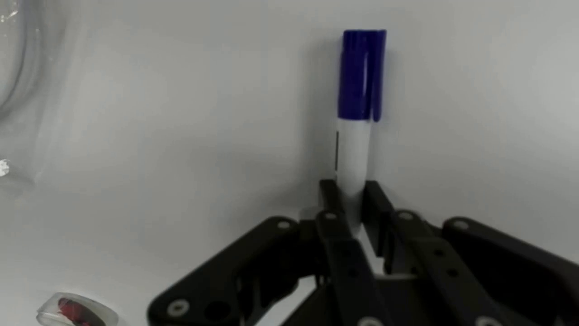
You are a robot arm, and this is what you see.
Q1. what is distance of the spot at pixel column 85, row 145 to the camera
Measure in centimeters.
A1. approximately 18.2 cm

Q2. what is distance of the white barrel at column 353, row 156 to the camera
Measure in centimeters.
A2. approximately 15.4 cm

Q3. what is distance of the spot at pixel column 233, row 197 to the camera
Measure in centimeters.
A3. approximately 18.5 cm

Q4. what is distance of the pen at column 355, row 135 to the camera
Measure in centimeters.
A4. approximately 15.0 cm

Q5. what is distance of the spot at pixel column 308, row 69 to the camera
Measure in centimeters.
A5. approximately 16.0 cm

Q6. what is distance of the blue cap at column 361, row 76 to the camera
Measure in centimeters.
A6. approximately 14.3 cm

